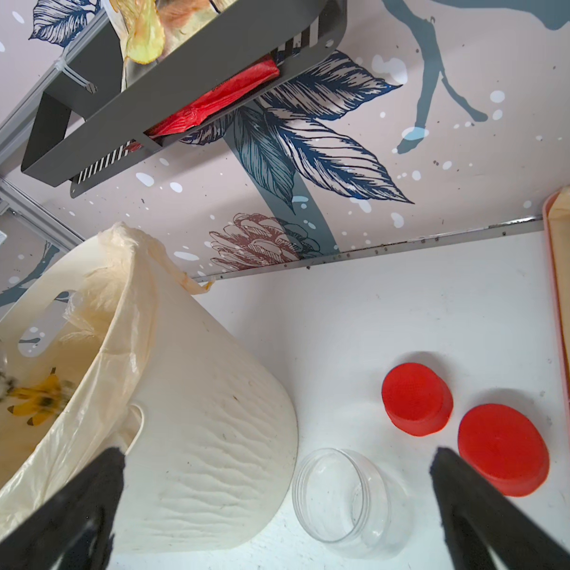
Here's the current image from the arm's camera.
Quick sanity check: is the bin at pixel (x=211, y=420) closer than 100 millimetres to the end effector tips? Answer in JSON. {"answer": false}
